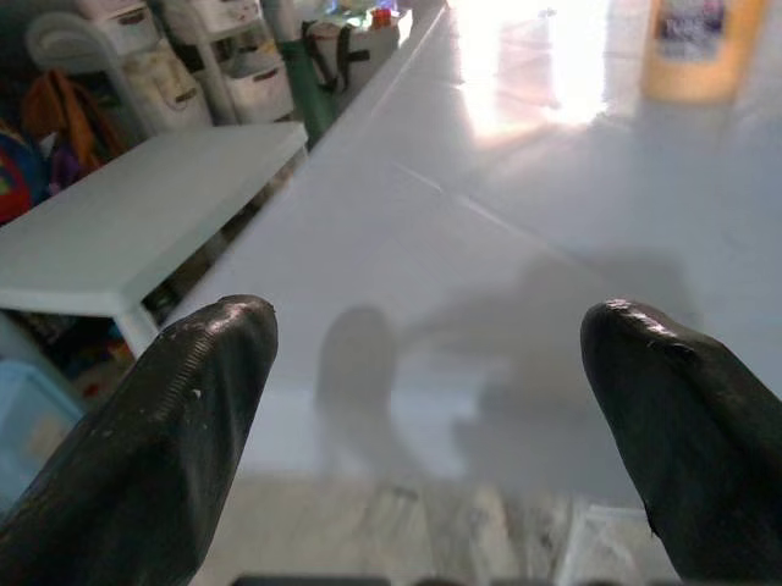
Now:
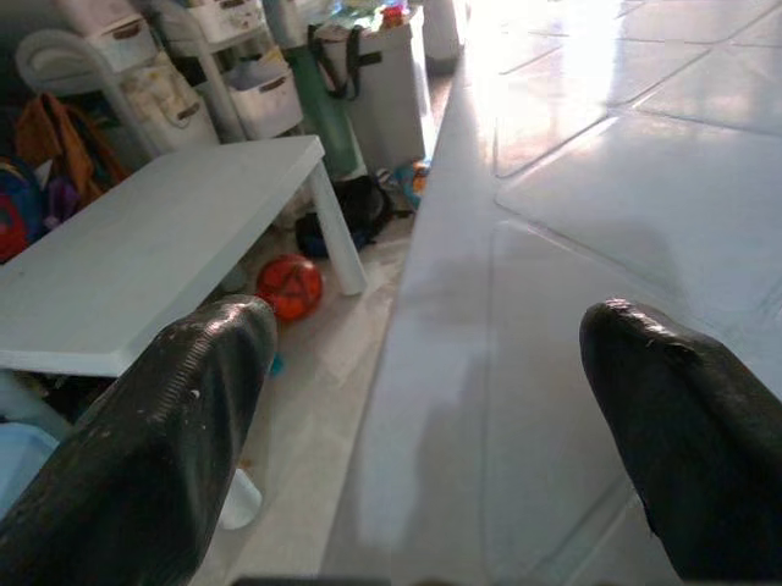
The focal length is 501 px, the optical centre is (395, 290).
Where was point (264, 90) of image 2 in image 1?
[258, 80]
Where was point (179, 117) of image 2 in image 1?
[176, 101]
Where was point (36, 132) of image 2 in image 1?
[42, 106]
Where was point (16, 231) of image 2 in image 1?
[20, 194]
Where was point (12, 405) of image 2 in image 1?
[10, 344]
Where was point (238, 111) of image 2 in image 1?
[233, 98]
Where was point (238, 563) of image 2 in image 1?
hidden
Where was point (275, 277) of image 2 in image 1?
hidden
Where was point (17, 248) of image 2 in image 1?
[20, 210]
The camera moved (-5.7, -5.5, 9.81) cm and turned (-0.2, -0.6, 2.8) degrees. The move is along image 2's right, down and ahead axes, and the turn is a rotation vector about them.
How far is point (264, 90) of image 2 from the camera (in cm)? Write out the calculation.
Same point in image 1: (258, 80)
Lens distortion: small
Corrected for the turn = (258, 80) rotated by (0.2, 0.6, -2.8) degrees = (253, 85)
Disparity in x = 253 − 264 = -11 px
Pixels from centre = 253 − 395 = -142 px
Depth = (focal length × move right − pixels from centre × move ahead) / disparity = (501 × (-5.7) − (-142) × 9.81) / (-11) = (-2855.7 − (-1393.02)) / (-11) = -1462.68 / (-11) = 133.0 cm
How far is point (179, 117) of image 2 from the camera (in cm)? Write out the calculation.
Same point in image 1: (176, 101)
Lens distortion: small
Corrected for the turn = (176, 101) rotated by (0.2, 0.6, -2.8) degrees = (173, 111)
Disparity in x = 173 − 179 = -6 px, too small to triangulate
Estimated depth ≈ 126.0 cm
